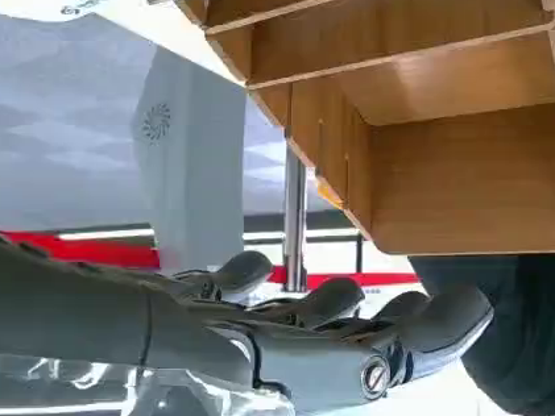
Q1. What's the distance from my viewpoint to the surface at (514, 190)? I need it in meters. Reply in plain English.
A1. The camera is separated from the surface at (514, 190) by 0.227 m.

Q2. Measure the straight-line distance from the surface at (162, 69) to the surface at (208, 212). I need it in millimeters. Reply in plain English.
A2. The surface at (162, 69) and the surface at (208, 212) sit about 358 mm from each other.

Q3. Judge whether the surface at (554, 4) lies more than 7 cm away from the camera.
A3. yes

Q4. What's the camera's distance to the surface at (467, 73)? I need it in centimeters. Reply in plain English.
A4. The range from the camera to the surface at (467, 73) is 21.9 cm.

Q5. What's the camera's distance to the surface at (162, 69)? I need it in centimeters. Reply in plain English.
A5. From where the picture was taken, the surface at (162, 69) is about 134.5 cm away.

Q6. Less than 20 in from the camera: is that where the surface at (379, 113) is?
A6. yes

